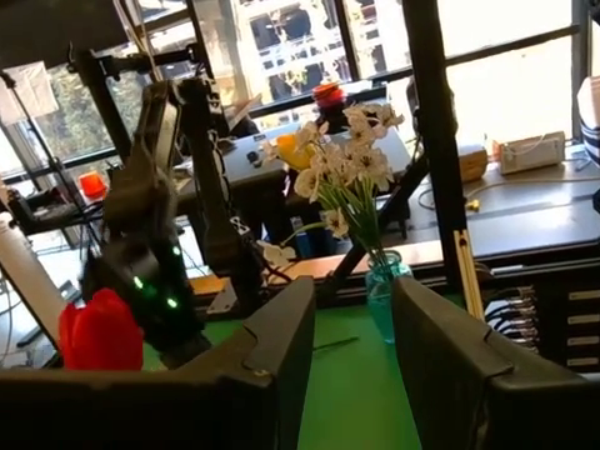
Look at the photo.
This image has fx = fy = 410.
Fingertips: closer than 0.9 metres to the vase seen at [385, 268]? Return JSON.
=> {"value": true}
